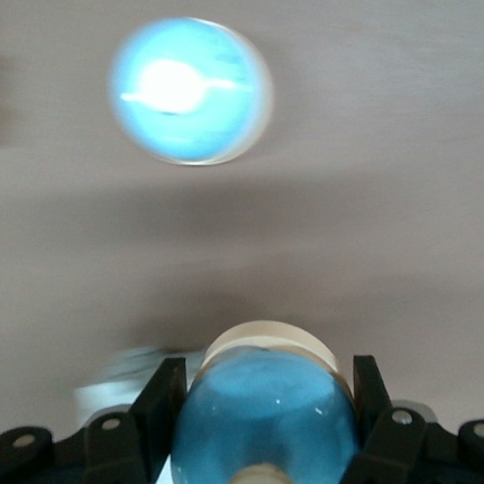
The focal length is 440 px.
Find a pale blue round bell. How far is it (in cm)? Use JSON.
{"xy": [190, 80], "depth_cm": 16.7}
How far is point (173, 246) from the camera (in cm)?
22.2
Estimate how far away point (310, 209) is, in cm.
21.6
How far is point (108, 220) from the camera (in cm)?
22.0
